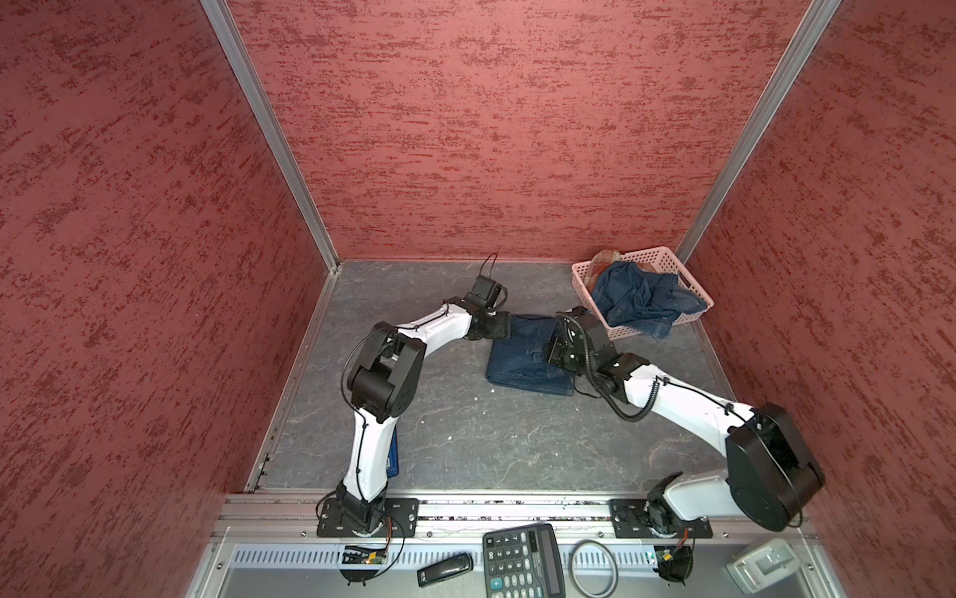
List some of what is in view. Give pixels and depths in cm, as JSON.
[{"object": "dark denim button skirt", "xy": [518, 359], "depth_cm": 90.9}, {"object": "pink perforated plastic basket", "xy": [659, 260], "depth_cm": 121.1}, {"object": "denim skirt in basket", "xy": [628, 294], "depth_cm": 104.0}, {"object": "red cloth in basket", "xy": [604, 257], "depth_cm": 111.0}]
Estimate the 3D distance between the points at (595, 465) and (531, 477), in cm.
15.3
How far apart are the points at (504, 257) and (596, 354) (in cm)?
66.3
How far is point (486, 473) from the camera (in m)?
0.814
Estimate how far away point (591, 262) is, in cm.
112.9
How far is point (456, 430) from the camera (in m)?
0.874
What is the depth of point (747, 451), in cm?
43.2
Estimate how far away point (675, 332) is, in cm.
107.0
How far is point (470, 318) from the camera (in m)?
0.727
